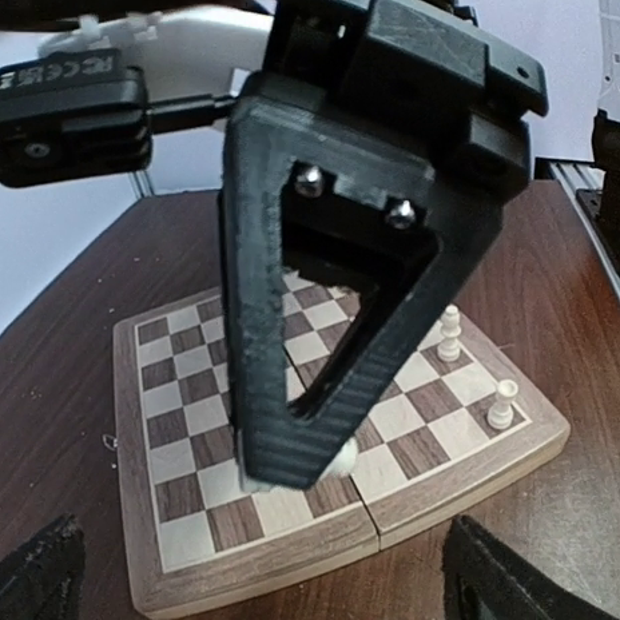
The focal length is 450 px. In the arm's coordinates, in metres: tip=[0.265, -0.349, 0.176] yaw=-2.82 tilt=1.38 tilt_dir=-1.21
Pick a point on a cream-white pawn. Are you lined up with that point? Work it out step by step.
Cream-white pawn: at (499, 416)
Where the gripper would land if lowered straight down: below the image
Offset right in the image: about 0.118 m
Offset up in the image: about 0.121 m
Image right, in the arm's axes = (cos(yaw), sin(yaw)) = (cos(-2.82), sin(-2.82)) = (-0.949, -0.316)
Image up, in the arm's axes = (-sin(yaw), cos(yaw)) = (0.316, -0.949)
Move = offset right * image right + offset up * image up = 0.118 * (-0.949, -0.316) + 0.121 * (0.316, -0.949) = (-0.074, -0.152) m
Target = tip + move = (0.265, -0.349) + (-0.074, -0.152) = (0.191, -0.501) m
Distance to move = sqrt((-0.074)^2 + (-0.152)^2) = 0.169 m
Lined up (within 0.02 m)? 0.169 >= 0.02, so no
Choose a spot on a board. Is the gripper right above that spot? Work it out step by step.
Board: at (211, 545)
Where the gripper would land if lowered straight down: below the image
Offset right in the image: about -0.063 m
Offset up in the image: about 0.068 m
Image right, in the arm's axes = (cos(yaw), sin(yaw)) = (cos(-2.82), sin(-2.82)) = (-0.949, -0.316)
Image up, in the arm's axes = (-sin(yaw), cos(yaw)) = (0.316, -0.949)
Move = offset right * image right + offset up * image up = -0.063 * (-0.949, -0.316) + 0.068 * (0.316, -0.949) = (0.081, -0.045) m
Target = tip + move = (0.265, -0.349) + (0.081, -0.045) = (0.346, -0.394) m
Distance to move = sqrt(0.081^2 + (-0.045)^2) = 0.093 m
Lined up (within 0.02 m)? 0.093 >= 0.02, so no
